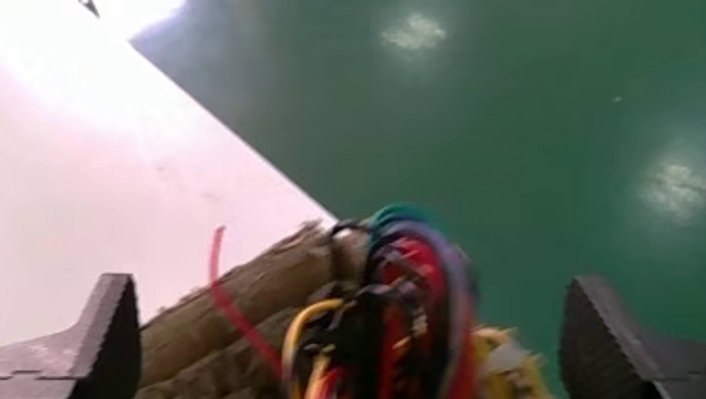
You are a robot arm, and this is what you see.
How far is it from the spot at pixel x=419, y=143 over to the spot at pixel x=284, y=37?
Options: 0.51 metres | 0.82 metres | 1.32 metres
0.51 metres
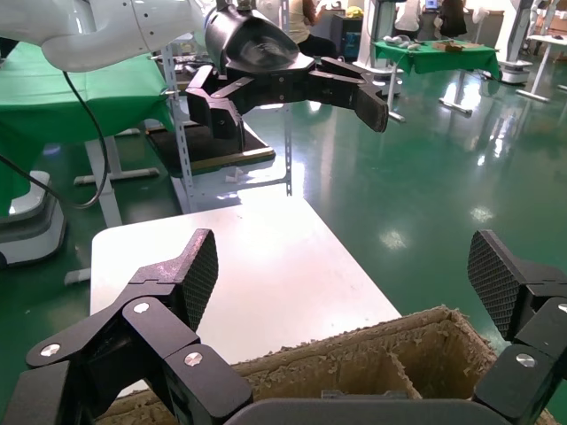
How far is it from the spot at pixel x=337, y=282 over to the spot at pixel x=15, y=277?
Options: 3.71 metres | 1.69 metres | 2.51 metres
1.69 metres
